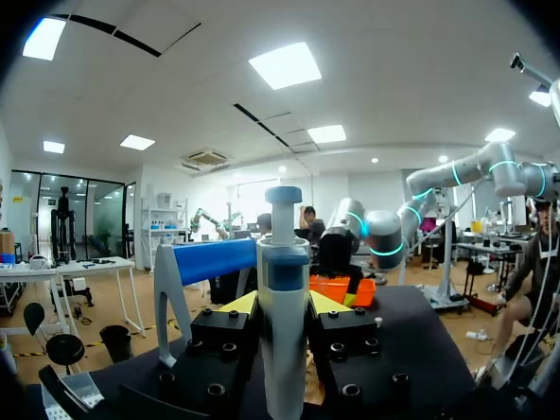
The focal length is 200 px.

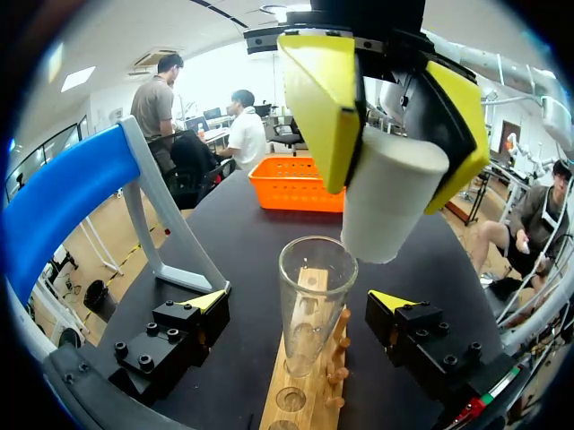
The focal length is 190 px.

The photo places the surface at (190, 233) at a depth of 0.21 m.
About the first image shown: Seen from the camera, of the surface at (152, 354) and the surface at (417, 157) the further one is the surface at (417, 157).
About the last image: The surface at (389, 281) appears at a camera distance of 0.28 m.
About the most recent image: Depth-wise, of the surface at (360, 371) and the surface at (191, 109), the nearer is the surface at (360, 371).
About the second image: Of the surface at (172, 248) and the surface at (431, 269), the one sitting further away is the surface at (172, 248).
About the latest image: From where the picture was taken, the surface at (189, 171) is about 1.06 m away.
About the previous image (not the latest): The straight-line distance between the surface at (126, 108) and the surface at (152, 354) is 2.98 m.
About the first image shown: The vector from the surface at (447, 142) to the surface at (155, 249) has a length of 6.80 m.
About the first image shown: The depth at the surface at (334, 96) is 2.21 m.
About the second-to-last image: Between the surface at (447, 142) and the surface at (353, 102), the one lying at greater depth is the surface at (447, 142).
